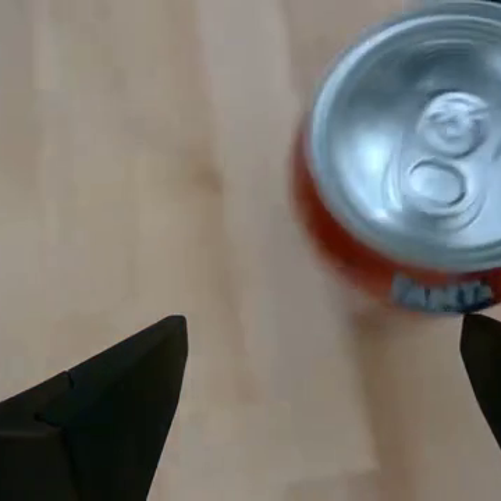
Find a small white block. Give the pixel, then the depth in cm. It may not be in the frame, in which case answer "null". null
